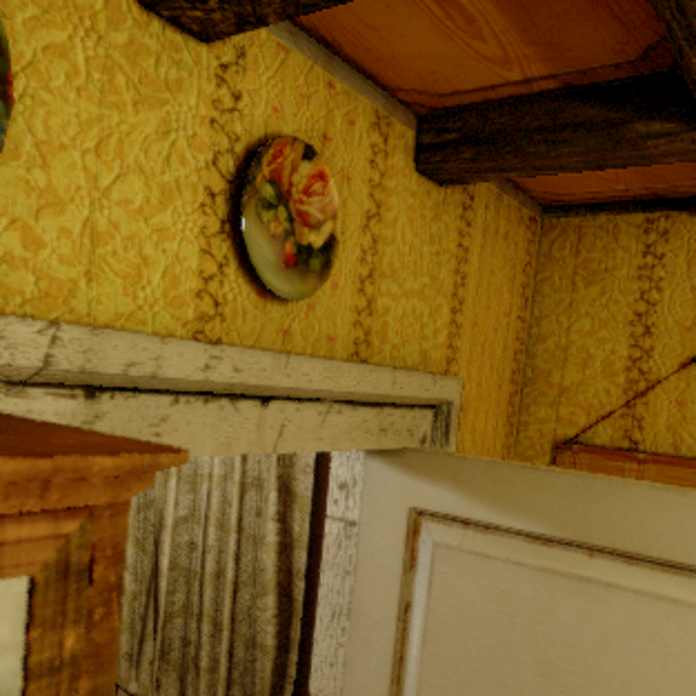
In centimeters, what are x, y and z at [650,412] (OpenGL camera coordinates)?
(93, -22, -227)

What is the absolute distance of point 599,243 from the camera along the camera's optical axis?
95.2 inches

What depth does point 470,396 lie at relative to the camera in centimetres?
216

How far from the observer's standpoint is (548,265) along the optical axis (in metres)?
2.50

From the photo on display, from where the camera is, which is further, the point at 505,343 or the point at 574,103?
the point at 505,343

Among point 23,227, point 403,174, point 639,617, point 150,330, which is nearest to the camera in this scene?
point 23,227

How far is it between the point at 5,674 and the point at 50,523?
0.37ft

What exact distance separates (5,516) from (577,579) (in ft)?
4.31

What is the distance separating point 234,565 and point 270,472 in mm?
484

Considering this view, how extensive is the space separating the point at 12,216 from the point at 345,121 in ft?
2.66

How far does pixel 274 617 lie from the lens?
2827mm

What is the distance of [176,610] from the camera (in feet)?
10.4

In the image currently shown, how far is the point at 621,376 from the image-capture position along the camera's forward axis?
2328 mm

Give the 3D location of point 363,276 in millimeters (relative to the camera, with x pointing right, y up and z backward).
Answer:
(30, 151, -1652)

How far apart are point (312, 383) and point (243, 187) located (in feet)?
1.25

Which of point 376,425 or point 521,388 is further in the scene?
point 521,388

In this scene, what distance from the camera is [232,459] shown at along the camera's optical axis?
3.11 metres

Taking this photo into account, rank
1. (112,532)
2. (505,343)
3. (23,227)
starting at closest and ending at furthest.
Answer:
(112,532)
(23,227)
(505,343)

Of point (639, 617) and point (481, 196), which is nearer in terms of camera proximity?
point (639, 617)

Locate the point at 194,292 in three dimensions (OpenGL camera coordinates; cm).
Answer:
(-27, 9, -122)

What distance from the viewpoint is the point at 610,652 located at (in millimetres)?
1439

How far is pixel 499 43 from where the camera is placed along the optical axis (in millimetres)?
1426

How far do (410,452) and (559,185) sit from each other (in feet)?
3.40
